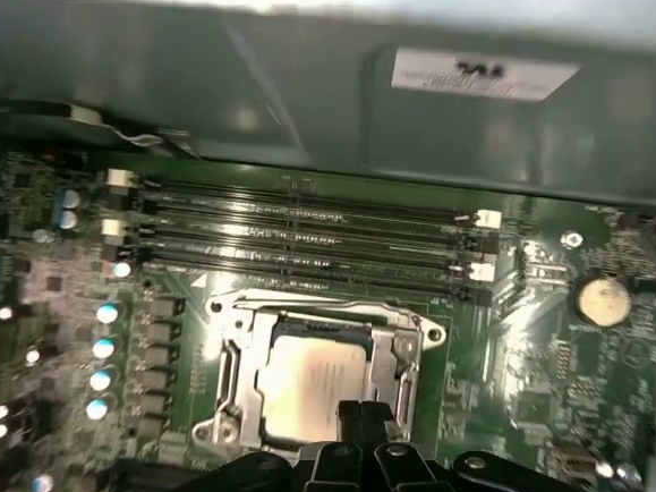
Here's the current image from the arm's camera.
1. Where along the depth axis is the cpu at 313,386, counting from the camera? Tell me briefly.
The cpu at 313,386 sits 0.188 m from the camera.
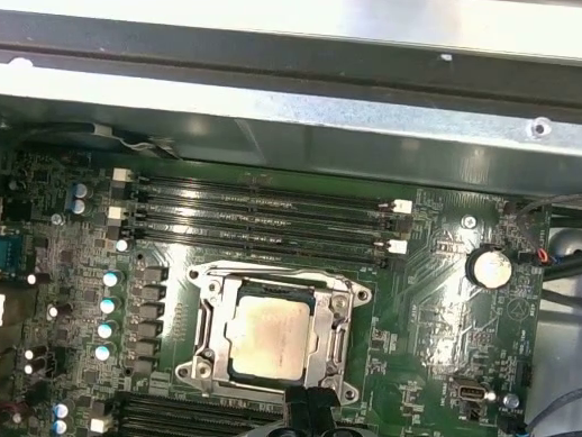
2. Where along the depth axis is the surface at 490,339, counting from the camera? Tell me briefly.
The surface at 490,339 sits 0.247 m from the camera.
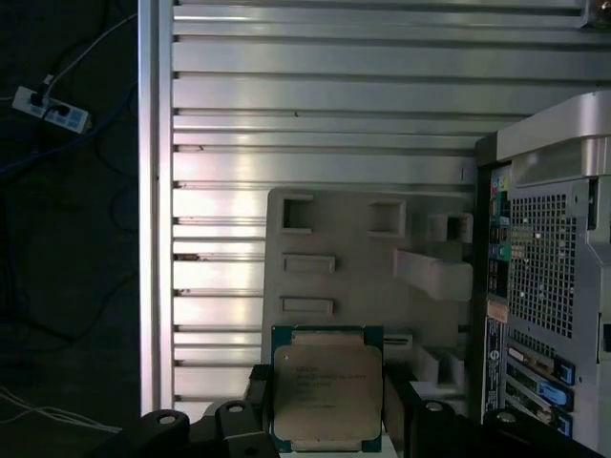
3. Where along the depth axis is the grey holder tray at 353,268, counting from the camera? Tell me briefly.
The grey holder tray at 353,268 sits 0.412 m from the camera.
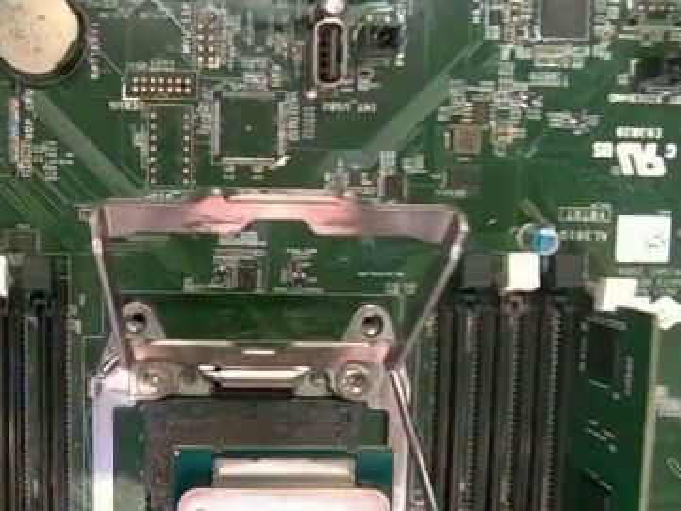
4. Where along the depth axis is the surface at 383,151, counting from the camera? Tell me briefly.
The surface at 383,151 sits 0.181 m from the camera.
